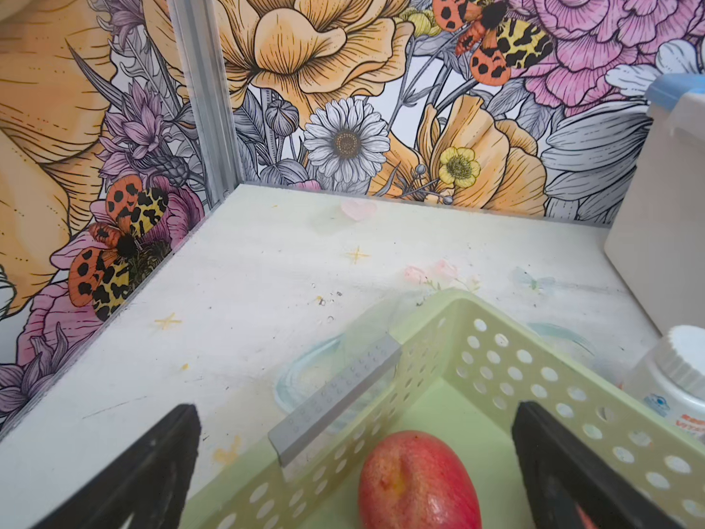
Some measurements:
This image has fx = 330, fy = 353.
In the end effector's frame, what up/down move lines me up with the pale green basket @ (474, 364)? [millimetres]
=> 82 down
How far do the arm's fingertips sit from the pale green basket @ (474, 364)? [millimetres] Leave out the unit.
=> 150
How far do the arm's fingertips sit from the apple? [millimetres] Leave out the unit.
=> 82
